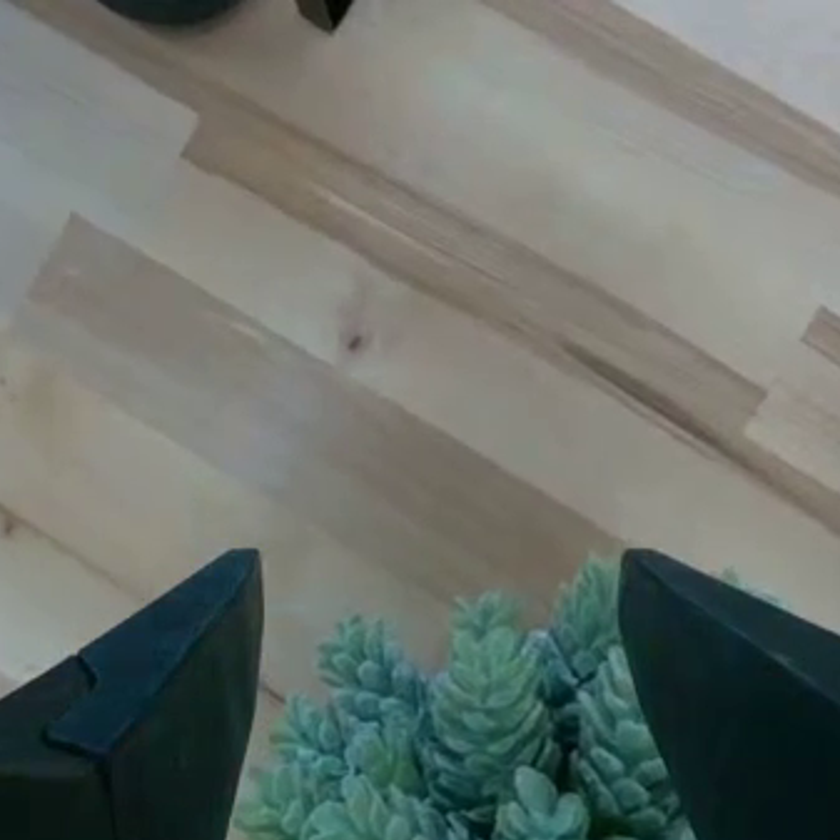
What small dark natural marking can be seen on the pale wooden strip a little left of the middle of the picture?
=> A wood knot
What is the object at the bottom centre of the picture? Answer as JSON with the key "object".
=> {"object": "succulent plant"}
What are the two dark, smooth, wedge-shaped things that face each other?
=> Gripper fingers
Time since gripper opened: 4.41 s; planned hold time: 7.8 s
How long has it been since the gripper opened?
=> 4.41 s
Tell me how far the end effector's fingertips are from the green succulent plant located at (467,751). Round it.
=> 4 cm
